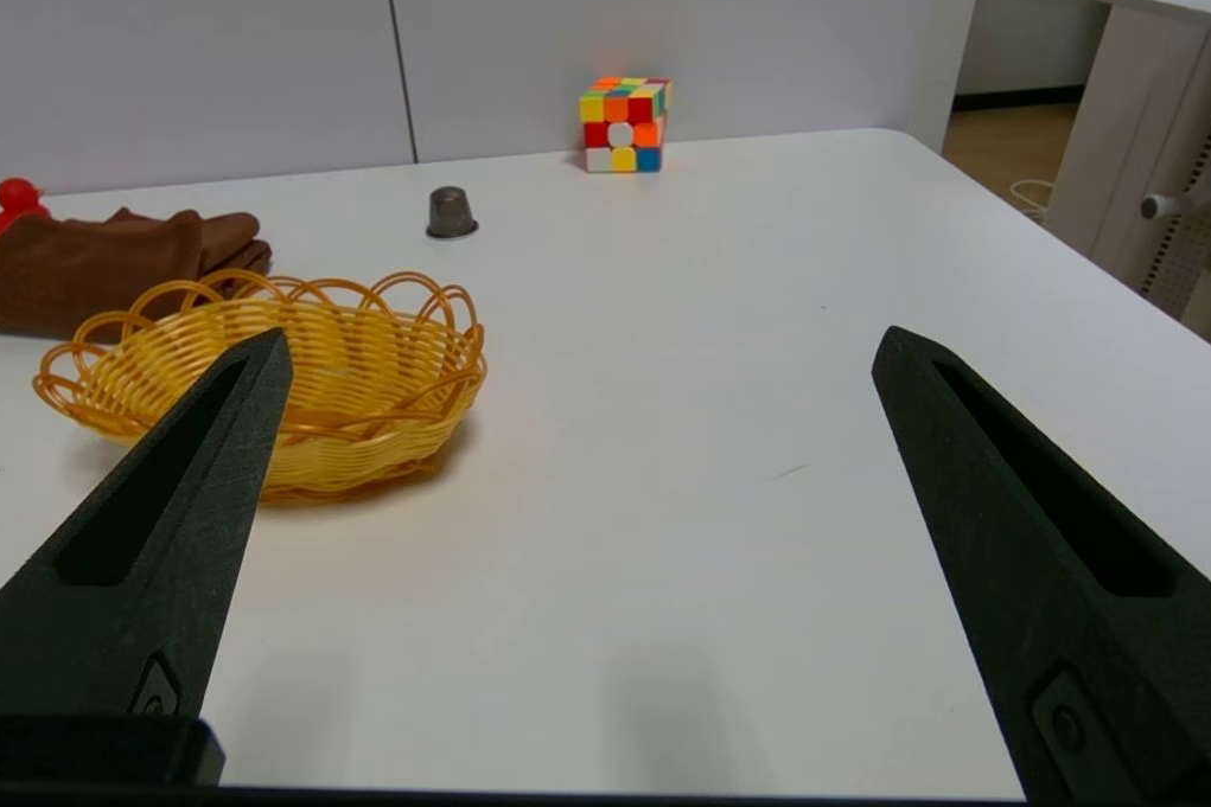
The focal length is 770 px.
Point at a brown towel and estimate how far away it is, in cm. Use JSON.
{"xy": [67, 269], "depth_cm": 43.3}
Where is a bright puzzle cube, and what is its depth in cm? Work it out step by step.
Position in the image: (626, 103)
Endpoints: (625, 77), (625, 171)
Size in pixels = 171 - 77 = 94 px
Physical size: about 7.0 cm
Depth = focal length * physical size / size in pixels = 770 * 7.0 / 94 = 57.3 cm
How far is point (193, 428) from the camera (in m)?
0.095
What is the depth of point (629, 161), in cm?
57.6
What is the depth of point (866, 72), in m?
0.590
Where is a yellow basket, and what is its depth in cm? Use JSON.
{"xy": [389, 366], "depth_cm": 33.9}
